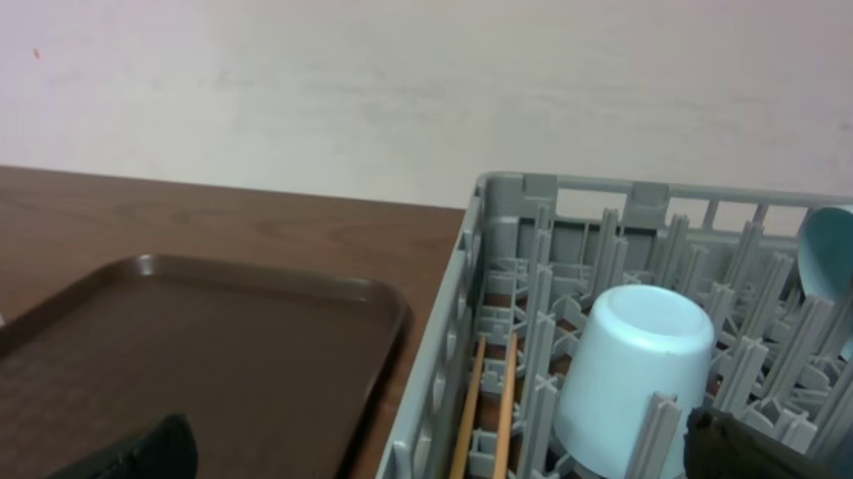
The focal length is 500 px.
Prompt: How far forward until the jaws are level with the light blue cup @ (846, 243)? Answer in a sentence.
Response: Moving straight along its axis, the tool tip reaches the level of the light blue cup @ (846, 243) after 24.9 cm.

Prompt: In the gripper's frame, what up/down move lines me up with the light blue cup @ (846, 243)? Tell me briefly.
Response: The gripper should go 5.2 cm down.

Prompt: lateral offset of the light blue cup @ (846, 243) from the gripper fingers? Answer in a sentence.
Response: Centering the tool tip on the light blue cup @ (846, 243) calls for a sideways translation of 28.9 cm to the right.

